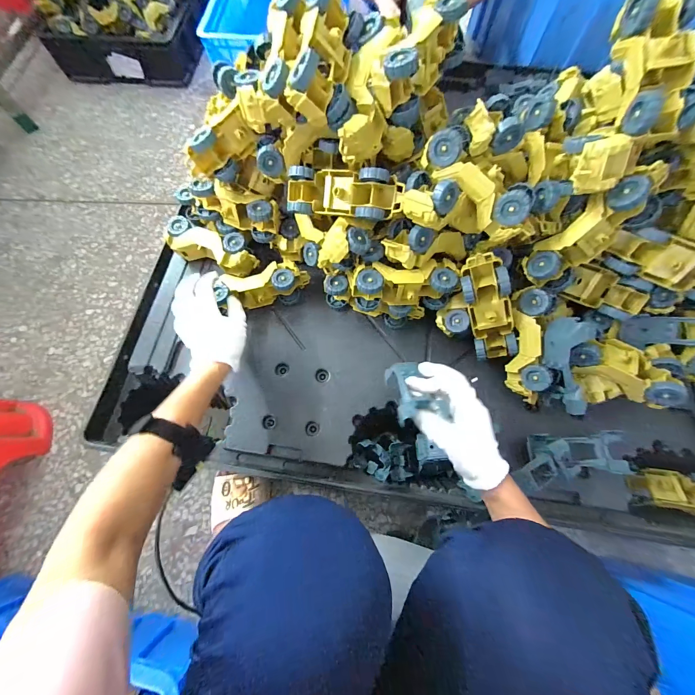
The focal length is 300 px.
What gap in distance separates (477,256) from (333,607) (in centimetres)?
41.6

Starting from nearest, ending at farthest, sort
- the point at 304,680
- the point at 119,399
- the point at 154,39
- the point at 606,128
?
the point at 304,680
the point at 606,128
the point at 119,399
the point at 154,39

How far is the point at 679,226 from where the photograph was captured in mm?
408

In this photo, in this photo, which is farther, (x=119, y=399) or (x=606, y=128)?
(x=119, y=399)

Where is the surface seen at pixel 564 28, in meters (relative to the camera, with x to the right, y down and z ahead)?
(0.507, -0.745, 0.705)

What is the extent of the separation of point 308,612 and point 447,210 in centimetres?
42.4

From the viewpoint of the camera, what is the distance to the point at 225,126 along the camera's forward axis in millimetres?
440

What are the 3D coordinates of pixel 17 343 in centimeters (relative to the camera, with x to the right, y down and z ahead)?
(-75.1, -0.8, 68.7)

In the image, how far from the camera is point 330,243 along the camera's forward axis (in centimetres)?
44.4

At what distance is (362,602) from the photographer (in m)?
0.207

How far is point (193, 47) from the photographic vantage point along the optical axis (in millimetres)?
937

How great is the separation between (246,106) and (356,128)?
0.180 metres

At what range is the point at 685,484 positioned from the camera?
1.582 feet

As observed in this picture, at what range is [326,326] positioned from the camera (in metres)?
0.547

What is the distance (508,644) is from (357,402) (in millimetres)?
318

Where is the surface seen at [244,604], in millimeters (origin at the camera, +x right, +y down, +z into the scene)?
(-64, 160, 188)

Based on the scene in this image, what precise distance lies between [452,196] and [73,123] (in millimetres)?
1196

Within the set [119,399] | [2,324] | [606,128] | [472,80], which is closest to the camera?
[606,128]

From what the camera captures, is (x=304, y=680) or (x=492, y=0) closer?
(x=304, y=680)

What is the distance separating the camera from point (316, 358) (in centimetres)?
52.7

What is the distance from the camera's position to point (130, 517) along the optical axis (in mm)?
274

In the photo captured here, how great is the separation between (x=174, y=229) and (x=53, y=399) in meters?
0.453

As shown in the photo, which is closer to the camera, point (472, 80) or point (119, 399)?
point (119, 399)
